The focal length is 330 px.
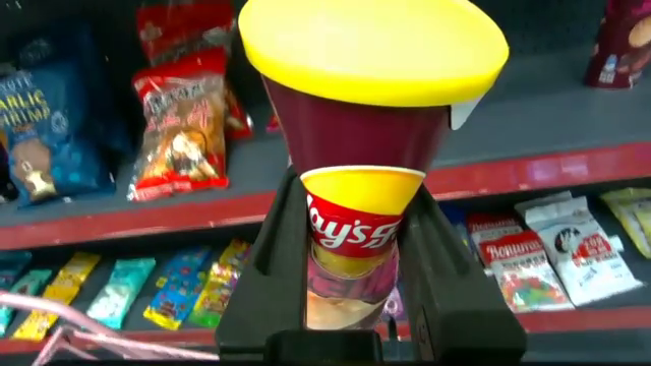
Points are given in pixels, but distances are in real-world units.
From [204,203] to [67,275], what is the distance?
852mm

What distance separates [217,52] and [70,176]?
1.126 ft

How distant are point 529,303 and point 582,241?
188 millimetres

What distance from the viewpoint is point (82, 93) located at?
62.0 cm

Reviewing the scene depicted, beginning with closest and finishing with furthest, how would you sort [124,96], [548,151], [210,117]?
1. [548,151]
2. [210,117]
3. [124,96]

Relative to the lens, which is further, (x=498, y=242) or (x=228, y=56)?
(x=498, y=242)

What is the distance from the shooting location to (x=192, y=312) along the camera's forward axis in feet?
2.686

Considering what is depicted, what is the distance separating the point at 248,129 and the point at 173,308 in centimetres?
53.0

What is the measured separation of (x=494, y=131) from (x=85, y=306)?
113.5cm

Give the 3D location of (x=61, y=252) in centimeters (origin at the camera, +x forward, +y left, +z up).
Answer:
(110.6, 91.1, -20.7)

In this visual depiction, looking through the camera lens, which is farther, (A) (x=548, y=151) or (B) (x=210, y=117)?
(B) (x=210, y=117)

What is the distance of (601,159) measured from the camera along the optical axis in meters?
0.397

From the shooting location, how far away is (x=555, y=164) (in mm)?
407

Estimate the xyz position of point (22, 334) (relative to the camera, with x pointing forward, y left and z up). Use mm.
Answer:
(892, 837, -390)

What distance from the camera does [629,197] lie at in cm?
80.1

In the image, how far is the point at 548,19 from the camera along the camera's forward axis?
586 mm

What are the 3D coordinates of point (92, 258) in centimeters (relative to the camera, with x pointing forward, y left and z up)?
(105.1, 76.6, -21.7)

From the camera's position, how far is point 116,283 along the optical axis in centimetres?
93.2

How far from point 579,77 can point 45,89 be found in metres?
0.911

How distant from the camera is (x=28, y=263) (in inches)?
43.15

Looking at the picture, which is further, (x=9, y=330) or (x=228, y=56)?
(x=9, y=330)

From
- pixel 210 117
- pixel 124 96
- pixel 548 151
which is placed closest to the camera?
pixel 548 151

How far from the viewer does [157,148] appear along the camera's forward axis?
53.8 cm
